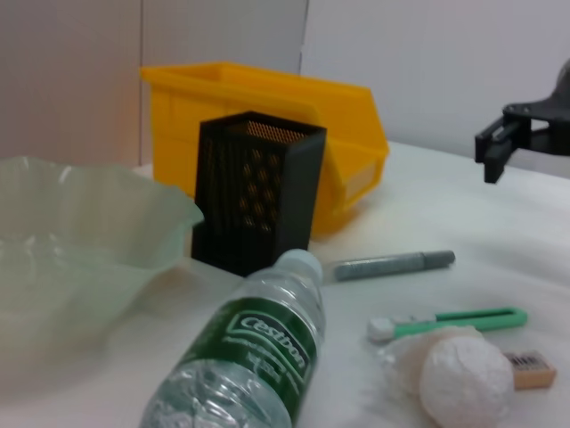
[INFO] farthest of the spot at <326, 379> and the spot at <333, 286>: the spot at <333, 286>
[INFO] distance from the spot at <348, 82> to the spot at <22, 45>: 58.7cm
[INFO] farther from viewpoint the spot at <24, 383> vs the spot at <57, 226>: the spot at <57, 226>
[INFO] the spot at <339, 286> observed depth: 41.5cm
